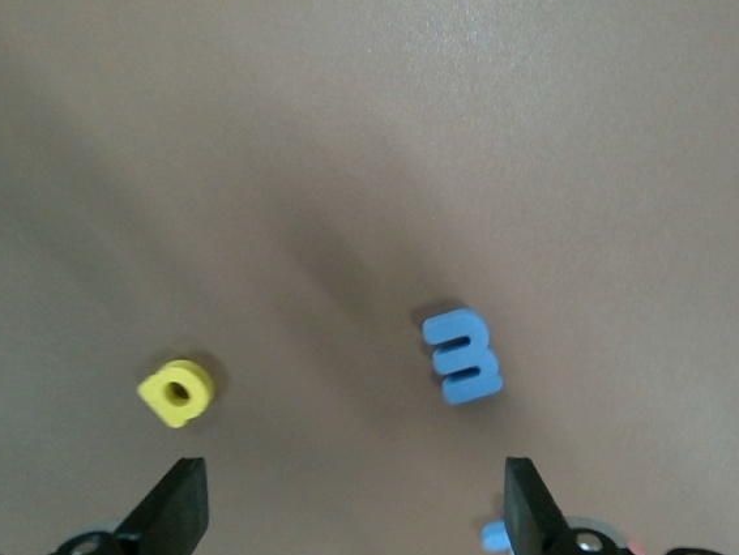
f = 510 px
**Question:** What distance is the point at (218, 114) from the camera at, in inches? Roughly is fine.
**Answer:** 7 in

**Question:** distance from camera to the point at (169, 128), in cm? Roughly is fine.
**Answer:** 19 cm

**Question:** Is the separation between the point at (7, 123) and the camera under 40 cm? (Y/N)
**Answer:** Y

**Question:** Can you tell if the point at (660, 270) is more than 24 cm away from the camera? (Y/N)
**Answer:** N

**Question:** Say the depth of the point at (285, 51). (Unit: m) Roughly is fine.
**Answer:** 0.18 m

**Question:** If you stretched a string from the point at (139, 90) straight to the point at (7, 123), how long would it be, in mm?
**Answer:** 52 mm

